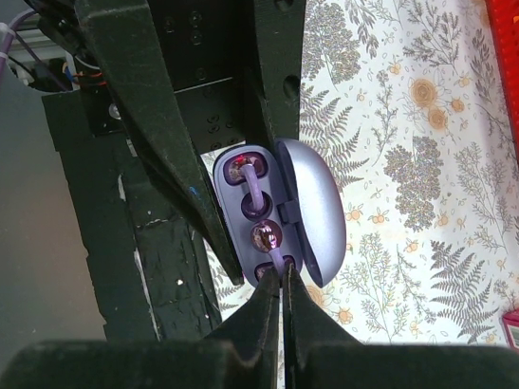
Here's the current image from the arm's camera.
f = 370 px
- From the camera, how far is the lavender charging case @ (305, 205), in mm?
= 139
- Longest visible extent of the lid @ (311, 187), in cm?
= 5.6
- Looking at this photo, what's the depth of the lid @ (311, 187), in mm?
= 138
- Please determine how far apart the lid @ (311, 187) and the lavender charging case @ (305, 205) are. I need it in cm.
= 0.7
